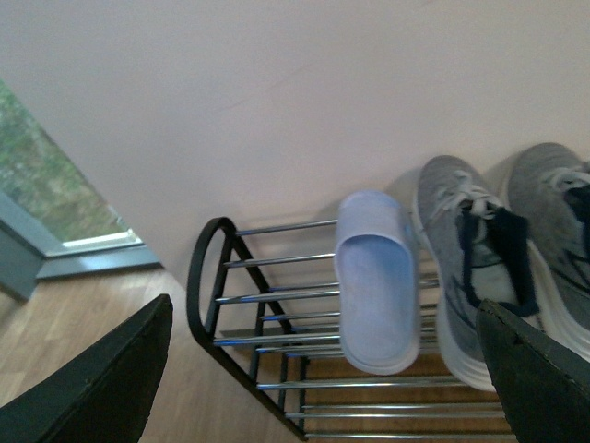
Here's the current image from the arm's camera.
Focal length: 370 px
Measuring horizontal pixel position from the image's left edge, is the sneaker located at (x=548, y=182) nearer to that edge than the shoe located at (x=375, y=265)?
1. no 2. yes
1
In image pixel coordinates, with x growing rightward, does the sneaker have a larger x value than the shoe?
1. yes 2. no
1
